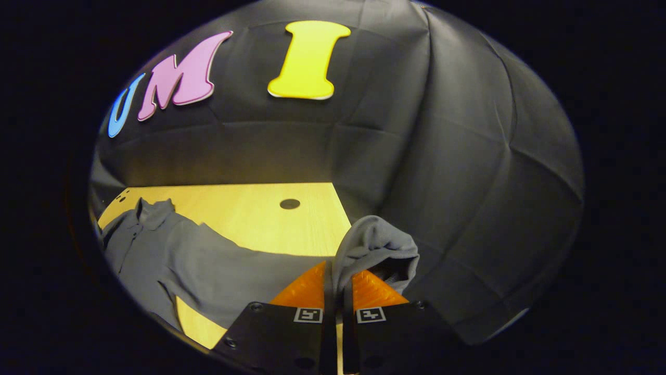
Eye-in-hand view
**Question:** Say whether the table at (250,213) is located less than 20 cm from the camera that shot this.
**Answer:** No

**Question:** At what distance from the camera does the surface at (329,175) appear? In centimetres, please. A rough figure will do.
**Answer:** 52 cm

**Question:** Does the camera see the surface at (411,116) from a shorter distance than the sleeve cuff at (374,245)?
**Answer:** No

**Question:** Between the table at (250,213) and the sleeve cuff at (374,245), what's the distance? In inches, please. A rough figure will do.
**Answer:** 12 in

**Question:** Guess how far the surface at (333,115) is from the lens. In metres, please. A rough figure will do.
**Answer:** 0.40 m

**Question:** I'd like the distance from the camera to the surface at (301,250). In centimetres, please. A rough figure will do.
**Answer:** 26 cm

